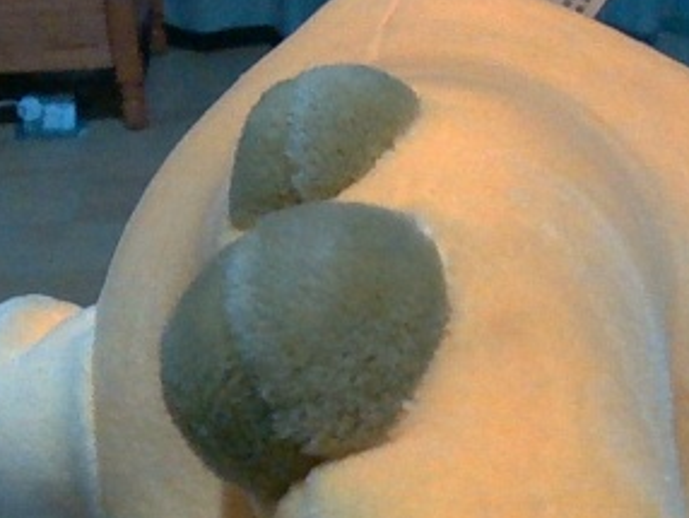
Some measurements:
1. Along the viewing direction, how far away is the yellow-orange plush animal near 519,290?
~0.074 meters
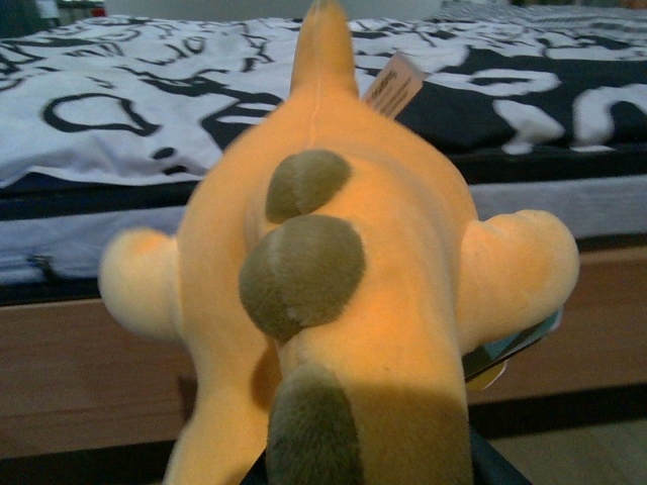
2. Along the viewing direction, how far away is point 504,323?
~0.129 meters
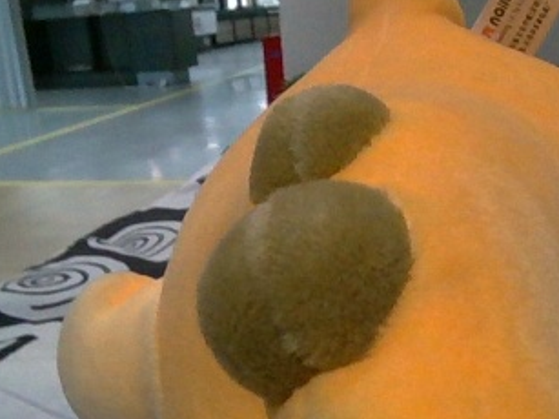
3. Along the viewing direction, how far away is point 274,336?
~0.060 meters
